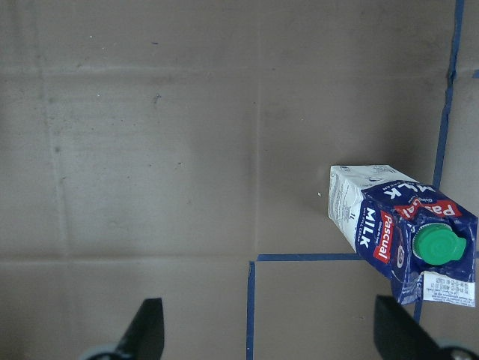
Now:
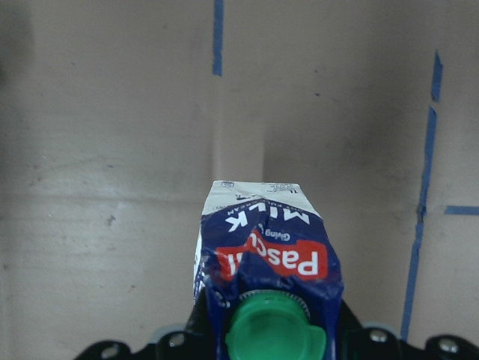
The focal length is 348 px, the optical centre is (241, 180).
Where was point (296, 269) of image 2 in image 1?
moved
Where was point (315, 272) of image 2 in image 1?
moved
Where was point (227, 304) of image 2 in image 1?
moved
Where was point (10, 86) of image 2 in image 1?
out of view
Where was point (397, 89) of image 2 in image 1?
out of view
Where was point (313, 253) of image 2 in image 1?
moved
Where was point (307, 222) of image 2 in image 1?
moved
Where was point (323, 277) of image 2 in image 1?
moved
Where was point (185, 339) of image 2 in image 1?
on the gripper
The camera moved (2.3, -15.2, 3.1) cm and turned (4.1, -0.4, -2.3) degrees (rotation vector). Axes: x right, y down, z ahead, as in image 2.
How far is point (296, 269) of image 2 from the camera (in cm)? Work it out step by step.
Match in image 1: it moved, so can't triangulate
Depth ≈ 13.9 cm
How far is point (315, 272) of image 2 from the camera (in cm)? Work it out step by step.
Match in image 1: it moved, so can't triangulate
Depth ≈ 13.8 cm
